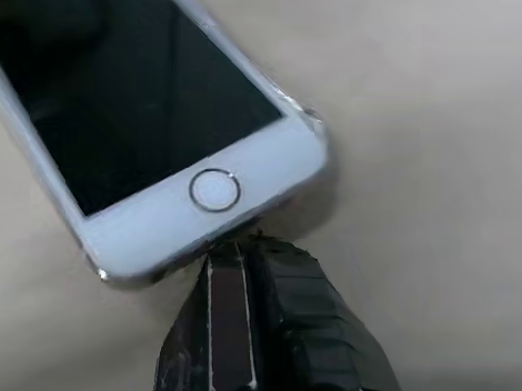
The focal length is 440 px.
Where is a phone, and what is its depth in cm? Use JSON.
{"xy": [159, 173], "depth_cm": 9.3}
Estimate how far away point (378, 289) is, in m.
0.101
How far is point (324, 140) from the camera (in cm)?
11.3
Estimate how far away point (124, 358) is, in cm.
9.3
